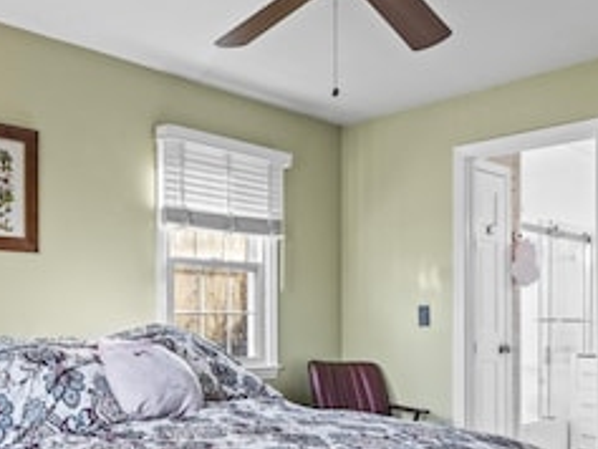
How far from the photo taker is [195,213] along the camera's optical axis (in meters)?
4.25

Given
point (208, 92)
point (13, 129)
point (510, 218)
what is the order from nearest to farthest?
1. point (13, 129)
2. point (208, 92)
3. point (510, 218)

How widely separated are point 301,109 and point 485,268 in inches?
61.0

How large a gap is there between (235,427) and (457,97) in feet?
9.69

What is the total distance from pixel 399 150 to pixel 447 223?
61 centimetres

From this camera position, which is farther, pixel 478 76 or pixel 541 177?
pixel 541 177

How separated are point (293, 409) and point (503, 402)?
244 cm

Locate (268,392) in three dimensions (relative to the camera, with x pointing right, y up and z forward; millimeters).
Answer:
(-145, -777, 3372)

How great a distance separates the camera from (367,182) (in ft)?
17.1

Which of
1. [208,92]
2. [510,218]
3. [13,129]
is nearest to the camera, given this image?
[13,129]

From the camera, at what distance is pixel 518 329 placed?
17.5ft

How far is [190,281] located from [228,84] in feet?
3.78

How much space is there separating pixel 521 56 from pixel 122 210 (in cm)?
221

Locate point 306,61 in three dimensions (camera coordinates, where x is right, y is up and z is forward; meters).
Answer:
(0.01, 0.82, 4.13)

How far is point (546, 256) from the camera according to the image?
6.12 metres

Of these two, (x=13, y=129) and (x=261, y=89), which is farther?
(x=261, y=89)

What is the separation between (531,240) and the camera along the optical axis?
5850 millimetres

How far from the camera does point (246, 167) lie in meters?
4.58

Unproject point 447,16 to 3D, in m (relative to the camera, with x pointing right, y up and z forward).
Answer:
(0.64, 0.91, 3.68)

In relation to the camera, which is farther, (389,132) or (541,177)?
(541,177)

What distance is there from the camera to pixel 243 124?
4.65m

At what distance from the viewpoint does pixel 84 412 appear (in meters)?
2.50

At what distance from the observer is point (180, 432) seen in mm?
2421
